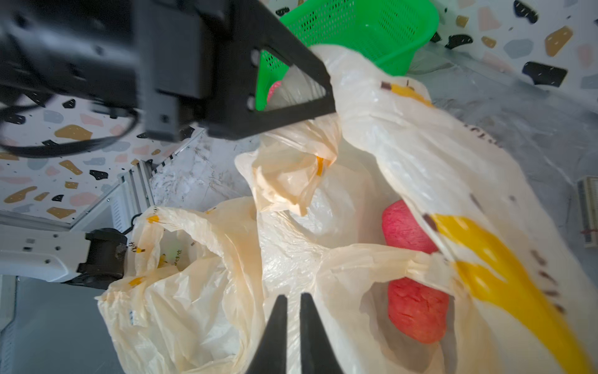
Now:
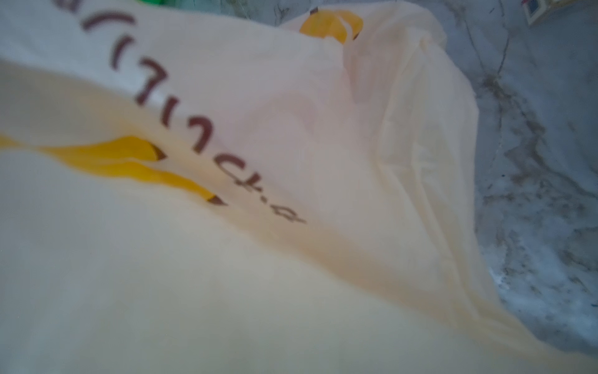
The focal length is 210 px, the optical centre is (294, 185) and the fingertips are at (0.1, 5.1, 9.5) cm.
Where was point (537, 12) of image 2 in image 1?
[589, 244]
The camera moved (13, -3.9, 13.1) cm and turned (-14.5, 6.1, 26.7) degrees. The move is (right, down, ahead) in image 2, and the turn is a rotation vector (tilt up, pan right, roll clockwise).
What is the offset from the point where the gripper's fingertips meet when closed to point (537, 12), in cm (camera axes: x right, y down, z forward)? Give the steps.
Same point in image 1: (589, 244)
Lens distortion: small, but non-square pixels can throw off triangulation
Depth by eye: about 15.9 cm
Right of the camera: about 18.5 cm
Down from the camera: about -12.3 cm
From the fingertips = (right, down, depth) - fingertips = (18.5, -12.3, 15.9) - (0.1, 5.1, 9.5) = (18.4, -17.4, 6.4) cm
Between the fingers? no
